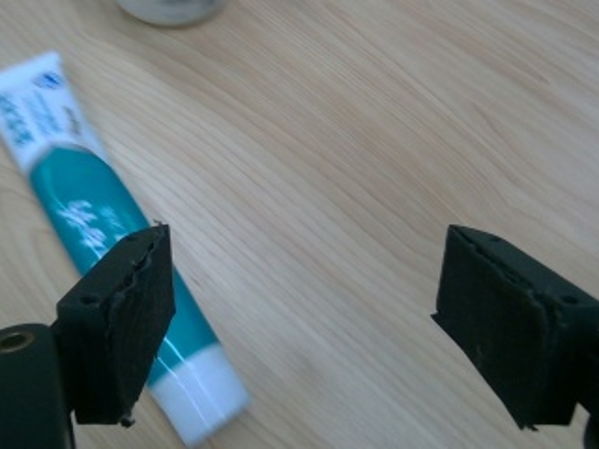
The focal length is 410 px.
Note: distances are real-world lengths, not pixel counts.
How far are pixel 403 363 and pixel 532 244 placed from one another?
0.325 feet

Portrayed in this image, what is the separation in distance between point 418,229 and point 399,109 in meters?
0.076

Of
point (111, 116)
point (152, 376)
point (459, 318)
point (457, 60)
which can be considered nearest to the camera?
point (459, 318)

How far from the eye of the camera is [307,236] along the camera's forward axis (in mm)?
195

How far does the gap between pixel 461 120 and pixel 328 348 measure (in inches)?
6.24

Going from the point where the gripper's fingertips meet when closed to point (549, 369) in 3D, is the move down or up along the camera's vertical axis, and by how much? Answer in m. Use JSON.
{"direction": "down", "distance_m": 0.017}

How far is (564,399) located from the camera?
0.071m

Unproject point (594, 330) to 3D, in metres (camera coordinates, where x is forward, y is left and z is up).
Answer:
(0.068, -0.047, -0.017)

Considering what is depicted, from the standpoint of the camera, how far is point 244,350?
0.167 meters

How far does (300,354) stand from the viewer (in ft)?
0.563

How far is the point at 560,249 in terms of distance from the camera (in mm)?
220

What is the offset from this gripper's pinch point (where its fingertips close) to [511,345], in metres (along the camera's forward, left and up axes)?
(-0.036, -0.037, -0.016)

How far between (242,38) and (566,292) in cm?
22.5

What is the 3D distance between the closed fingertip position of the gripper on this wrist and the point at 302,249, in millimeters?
79

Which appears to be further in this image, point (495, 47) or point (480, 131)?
point (495, 47)

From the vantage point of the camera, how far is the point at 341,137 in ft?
0.735

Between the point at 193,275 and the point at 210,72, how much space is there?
12.0 cm

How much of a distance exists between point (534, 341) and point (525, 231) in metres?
0.170

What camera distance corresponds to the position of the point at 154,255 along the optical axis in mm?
85

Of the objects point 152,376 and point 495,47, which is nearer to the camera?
point 152,376

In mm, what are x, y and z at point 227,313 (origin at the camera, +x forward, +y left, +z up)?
(173, 31, -38)

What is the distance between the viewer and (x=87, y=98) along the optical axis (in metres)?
0.204

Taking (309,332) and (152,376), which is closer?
(152,376)

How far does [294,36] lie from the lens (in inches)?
9.87

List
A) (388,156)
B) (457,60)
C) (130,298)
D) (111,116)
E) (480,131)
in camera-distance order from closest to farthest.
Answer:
(130,298) < (111,116) < (388,156) < (480,131) < (457,60)

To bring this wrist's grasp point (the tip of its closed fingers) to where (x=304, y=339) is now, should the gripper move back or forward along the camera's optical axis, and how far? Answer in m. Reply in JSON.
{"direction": "forward", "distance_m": 0.062}

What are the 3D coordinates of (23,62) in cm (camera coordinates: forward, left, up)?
(20.6, 14.8, 8.7)
